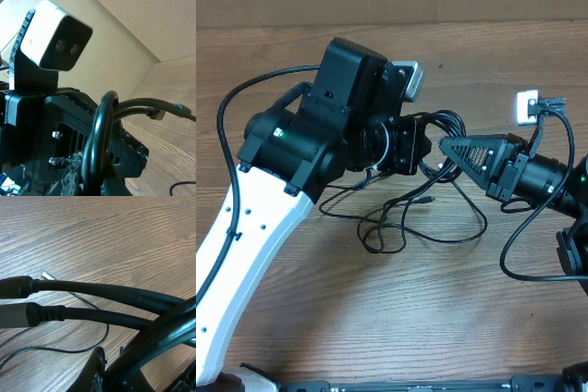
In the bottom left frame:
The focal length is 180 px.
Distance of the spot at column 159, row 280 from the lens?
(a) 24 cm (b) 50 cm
(b) 50 cm
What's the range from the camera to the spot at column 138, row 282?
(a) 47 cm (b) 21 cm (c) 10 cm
(a) 47 cm
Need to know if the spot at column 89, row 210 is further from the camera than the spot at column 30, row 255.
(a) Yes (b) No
(a) Yes
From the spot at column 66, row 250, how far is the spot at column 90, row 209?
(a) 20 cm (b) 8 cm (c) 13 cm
(c) 13 cm
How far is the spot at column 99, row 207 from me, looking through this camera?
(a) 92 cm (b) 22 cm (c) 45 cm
(c) 45 cm
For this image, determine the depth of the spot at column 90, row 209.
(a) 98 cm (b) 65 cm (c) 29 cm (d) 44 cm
(d) 44 cm
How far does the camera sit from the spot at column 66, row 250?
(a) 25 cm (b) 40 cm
(b) 40 cm
